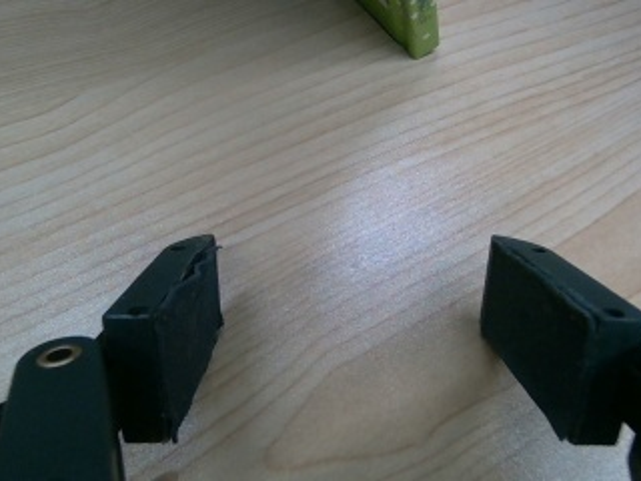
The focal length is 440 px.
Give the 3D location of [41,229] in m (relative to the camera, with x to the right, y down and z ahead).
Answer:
(-0.077, -0.003, 0.118)

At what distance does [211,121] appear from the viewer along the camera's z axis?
13.9 centimetres

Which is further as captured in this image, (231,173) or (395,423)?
(231,173)

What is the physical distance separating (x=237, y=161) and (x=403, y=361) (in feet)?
0.244

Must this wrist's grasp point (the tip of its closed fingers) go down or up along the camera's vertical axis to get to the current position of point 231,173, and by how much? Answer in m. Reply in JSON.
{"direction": "up", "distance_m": 0.028}

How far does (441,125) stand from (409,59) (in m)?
0.033

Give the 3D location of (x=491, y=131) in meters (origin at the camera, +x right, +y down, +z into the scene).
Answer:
(0.054, -0.034, 0.138)

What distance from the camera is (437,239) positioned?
0.118m

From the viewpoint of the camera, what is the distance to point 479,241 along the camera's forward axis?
118 millimetres

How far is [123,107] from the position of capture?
0.142 meters

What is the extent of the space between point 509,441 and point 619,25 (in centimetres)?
16.3

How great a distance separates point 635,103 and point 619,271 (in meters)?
0.068

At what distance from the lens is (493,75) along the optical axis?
152 millimetres

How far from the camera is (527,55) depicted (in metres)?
0.158

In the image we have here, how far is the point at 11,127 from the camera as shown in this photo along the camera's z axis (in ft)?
0.447

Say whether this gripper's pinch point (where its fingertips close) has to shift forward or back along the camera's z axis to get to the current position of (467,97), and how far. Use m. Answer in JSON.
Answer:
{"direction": "forward", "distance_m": 0.033}

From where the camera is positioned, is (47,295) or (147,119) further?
(147,119)

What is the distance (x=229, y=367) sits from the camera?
100mm

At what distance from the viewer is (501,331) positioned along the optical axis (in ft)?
0.297

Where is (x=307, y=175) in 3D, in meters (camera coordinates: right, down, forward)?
(-0.004, -0.019, 0.128)

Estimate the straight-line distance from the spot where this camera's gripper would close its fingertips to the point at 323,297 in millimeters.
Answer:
10

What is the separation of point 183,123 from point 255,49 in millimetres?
43

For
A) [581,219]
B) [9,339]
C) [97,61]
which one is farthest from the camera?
[97,61]

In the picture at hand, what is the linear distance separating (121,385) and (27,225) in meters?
0.077

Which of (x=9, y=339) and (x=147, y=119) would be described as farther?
(x=147, y=119)

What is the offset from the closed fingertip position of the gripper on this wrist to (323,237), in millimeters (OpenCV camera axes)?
(-6, -9, 4)

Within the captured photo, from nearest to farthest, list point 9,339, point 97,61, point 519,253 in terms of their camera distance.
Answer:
point 519,253
point 9,339
point 97,61
